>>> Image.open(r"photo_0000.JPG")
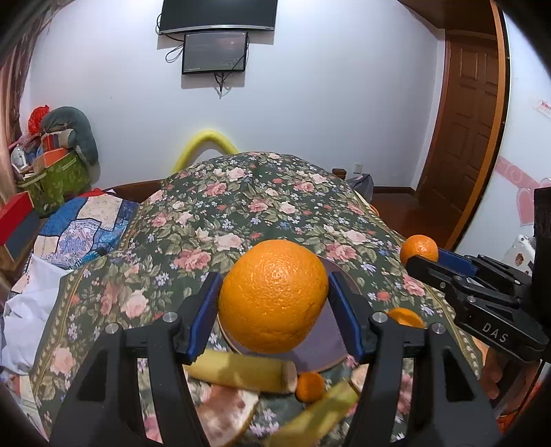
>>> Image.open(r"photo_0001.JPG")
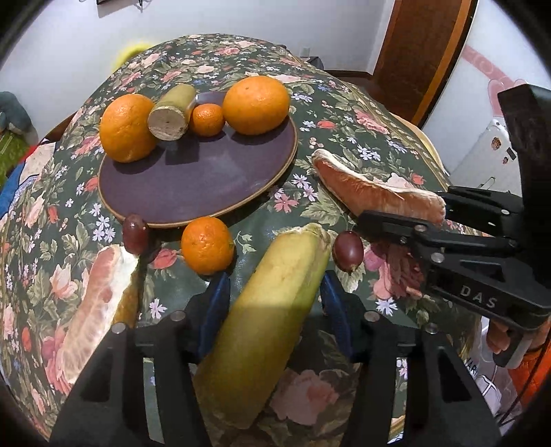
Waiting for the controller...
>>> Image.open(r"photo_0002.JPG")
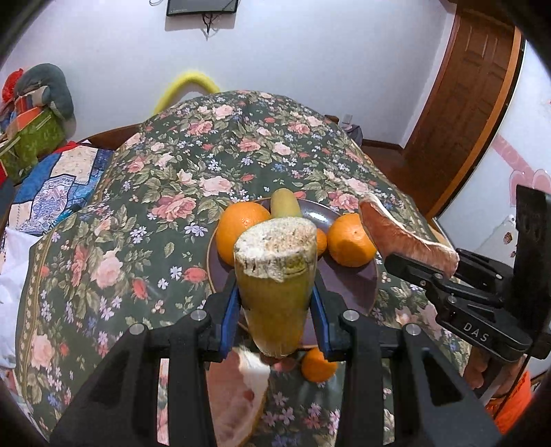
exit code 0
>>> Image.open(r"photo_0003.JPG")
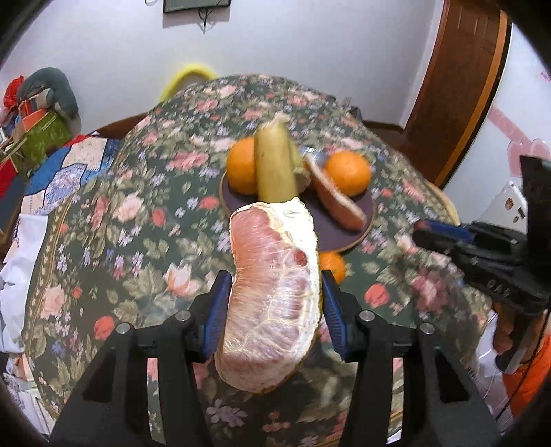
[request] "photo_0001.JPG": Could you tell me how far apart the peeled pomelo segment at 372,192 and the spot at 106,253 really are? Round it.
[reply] The estimated distance from the spot at 106,253 to the peeled pomelo segment at 372,192 is 19 centimeters.
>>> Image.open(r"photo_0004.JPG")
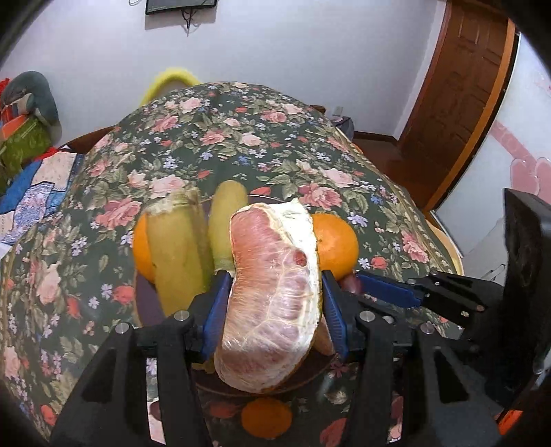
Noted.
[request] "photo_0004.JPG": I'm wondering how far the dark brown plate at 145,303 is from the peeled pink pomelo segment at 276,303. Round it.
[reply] The peeled pink pomelo segment at 276,303 and the dark brown plate at 145,303 are 12 centimeters apart.
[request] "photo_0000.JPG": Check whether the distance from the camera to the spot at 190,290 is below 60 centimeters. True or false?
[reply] True
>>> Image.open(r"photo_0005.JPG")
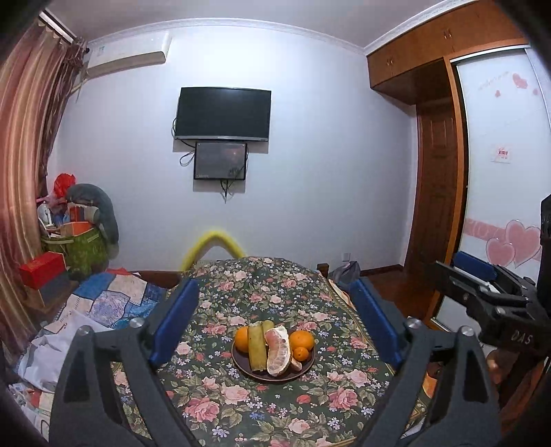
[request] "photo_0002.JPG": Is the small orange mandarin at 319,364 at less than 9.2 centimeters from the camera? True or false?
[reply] False
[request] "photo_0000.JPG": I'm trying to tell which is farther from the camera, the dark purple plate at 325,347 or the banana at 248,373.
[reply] Of the two, the dark purple plate at 325,347 and the banana at 248,373, the farther is the dark purple plate.
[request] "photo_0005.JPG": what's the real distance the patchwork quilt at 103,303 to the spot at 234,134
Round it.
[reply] The real-world distance between the patchwork quilt at 103,303 and the spot at 234,134 is approximately 141 centimeters.
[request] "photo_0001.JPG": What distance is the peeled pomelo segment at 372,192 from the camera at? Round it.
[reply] The peeled pomelo segment at 372,192 has a depth from the camera of 13 centimeters.
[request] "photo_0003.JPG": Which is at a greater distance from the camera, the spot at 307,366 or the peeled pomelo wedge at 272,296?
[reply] Of the pair the spot at 307,366 and the peeled pomelo wedge at 272,296, the one farther out is the spot at 307,366.
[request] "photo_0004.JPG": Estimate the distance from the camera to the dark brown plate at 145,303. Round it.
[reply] Seen from the camera, the dark brown plate at 145,303 lies at a depth of 14 centimeters.
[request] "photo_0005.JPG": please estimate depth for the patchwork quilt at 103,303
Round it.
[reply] The estimated depth of the patchwork quilt at 103,303 from the camera is 68 centimeters.
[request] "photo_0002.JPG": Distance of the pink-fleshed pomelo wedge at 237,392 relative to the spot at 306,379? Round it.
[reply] The distance from the spot at 306,379 to the pink-fleshed pomelo wedge at 237,392 is 6 centimeters.
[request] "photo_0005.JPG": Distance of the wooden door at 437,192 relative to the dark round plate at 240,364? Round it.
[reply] As the crow flies, the dark round plate at 240,364 to the wooden door at 437,192 is 230 centimeters.
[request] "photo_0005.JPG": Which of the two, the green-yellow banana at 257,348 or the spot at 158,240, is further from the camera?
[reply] Checking the green-yellow banana at 257,348 against the spot at 158,240, the farther from the camera turns out to be the spot at 158,240.
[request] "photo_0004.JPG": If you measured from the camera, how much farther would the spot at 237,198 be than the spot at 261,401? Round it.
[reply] Along the viewing axis, the spot at 237,198 lies beyond the spot at 261,401 by 9 centimeters.
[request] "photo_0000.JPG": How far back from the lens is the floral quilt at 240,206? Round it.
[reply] The floral quilt at 240,206 appears at a camera distance of 48 centimeters.
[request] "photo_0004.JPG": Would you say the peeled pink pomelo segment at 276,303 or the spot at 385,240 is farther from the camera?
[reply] Looking at the peeled pink pomelo segment at 276,303 and the spot at 385,240, the one further back is the spot at 385,240.
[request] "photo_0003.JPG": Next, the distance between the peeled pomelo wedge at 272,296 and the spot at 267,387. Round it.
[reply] The Euclidean distance from the peeled pomelo wedge at 272,296 to the spot at 267,387 measures 5 centimeters.
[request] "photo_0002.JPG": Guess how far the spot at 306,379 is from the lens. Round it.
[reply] The distance between the lens and the spot at 306,379 is 15 centimeters.
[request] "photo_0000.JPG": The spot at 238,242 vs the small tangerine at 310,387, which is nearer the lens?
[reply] Between the spot at 238,242 and the small tangerine at 310,387, the one more in the foreground is the small tangerine at 310,387.
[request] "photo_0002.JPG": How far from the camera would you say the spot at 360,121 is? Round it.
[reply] Relative to the camera, the spot at 360,121 sits at a depth of 168 centimeters.
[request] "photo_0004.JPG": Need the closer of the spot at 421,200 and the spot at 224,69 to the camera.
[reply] When the spot at 421,200 and the spot at 224,69 are compared by distance to the camera, the closer is the spot at 224,69.
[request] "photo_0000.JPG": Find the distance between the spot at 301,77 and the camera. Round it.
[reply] From where the picture was taken, the spot at 301,77 is about 122 centimeters away.
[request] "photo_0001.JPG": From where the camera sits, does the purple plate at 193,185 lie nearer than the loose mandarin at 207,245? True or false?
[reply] False
